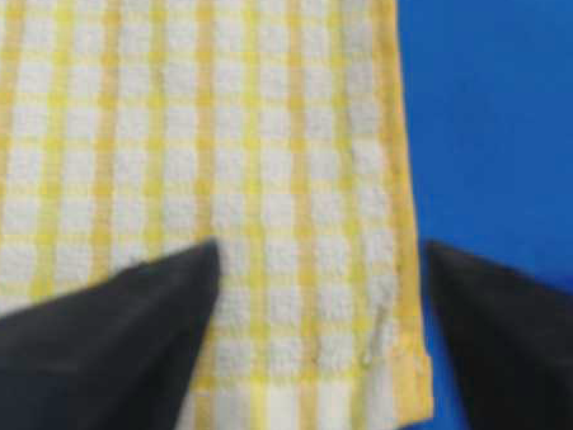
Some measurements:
Operator: If I'm looking through this camera, how far away is point (343, 201)?
Robot: 22.2 centimetres
Operator: If I'm looking through this camera, how far away is point (136, 194)?
Robot: 21.5 centimetres
Operator: If I'm looking through this camera, how far away is point (517, 234)?
Robot: 23.0 centimetres
